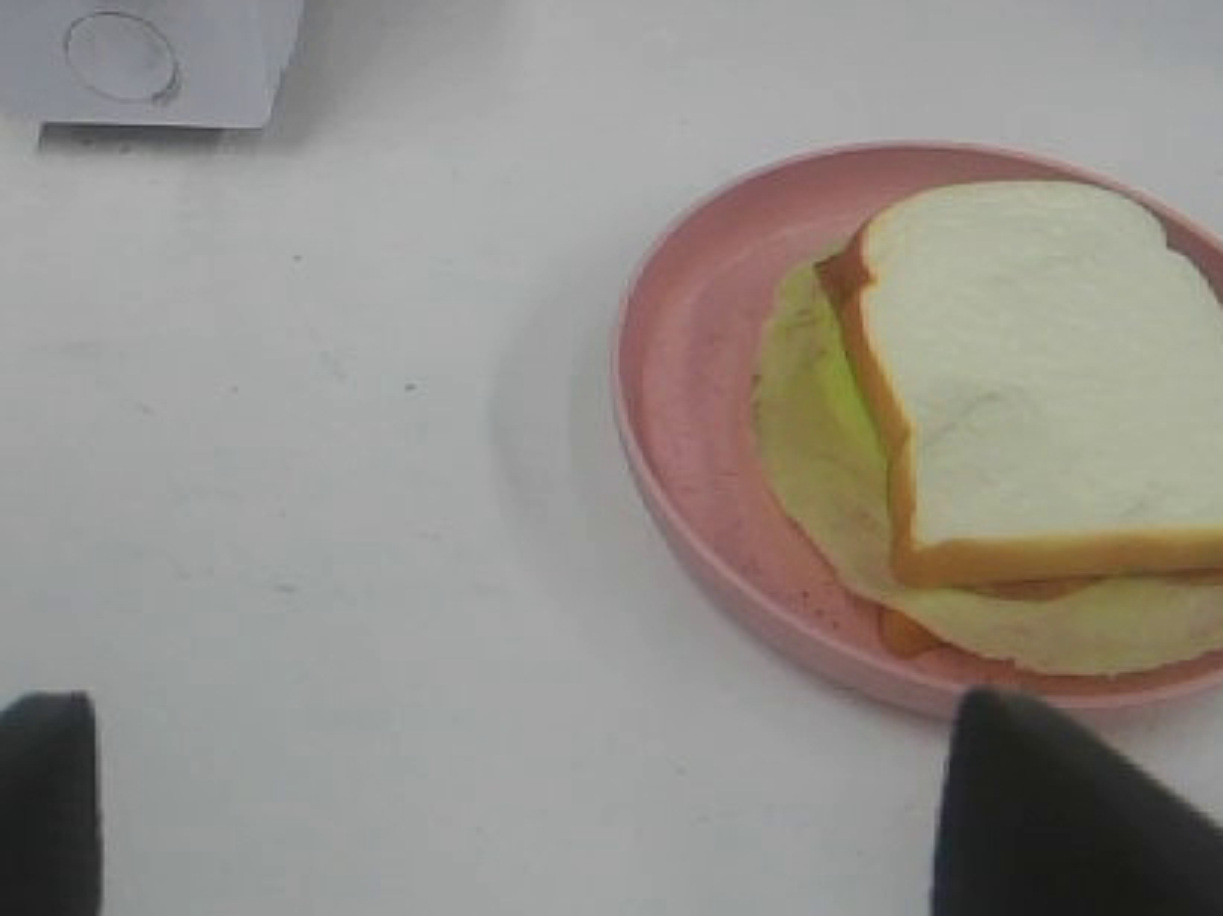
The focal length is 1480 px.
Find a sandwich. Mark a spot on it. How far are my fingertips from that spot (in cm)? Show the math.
Where the fingertips would meet: at (525, 800), depth ≈ 12.0 cm
Sandwich: at (1022, 438), depth ≈ 38.8 cm
Forward = object depth - fingertip depth = 38.8 - 12.0 = 26.8 cm
Right of the fingertips ≈ 12.9 cm
Down from the fingertips ≈ -2.5 cm
Total distance = √(forward² + right² + down²) = √(26.8² + 12.9² + (-2.5)²) = 29.8 cm
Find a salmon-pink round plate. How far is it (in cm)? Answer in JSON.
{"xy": [697, 298], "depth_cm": 47.2}
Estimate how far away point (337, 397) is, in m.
0.46
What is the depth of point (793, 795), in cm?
37.9
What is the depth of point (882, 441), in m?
0.41
